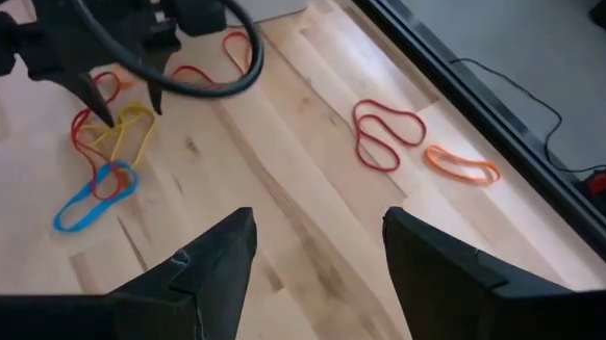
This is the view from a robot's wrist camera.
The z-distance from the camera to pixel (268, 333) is twenty-six centimetres.
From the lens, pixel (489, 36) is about one hundred eighty centimetres away.
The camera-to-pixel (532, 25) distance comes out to one hundred ninety centimetres.
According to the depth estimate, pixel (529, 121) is one hundred fifty-eight centimetres from the camera.
